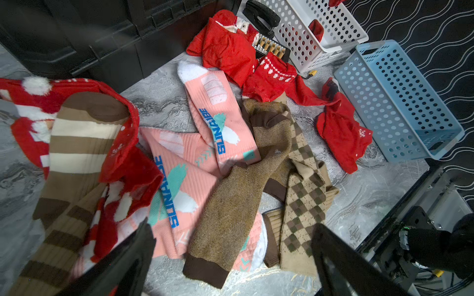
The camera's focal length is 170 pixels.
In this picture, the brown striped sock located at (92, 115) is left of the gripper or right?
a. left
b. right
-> a
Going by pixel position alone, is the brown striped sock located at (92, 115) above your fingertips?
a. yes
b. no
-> a
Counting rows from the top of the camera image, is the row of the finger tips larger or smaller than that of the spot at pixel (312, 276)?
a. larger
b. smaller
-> b
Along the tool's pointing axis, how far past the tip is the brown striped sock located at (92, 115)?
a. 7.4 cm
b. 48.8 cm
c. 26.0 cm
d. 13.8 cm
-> d
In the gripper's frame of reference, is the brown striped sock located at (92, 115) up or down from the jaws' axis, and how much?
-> up by 2.0 cm
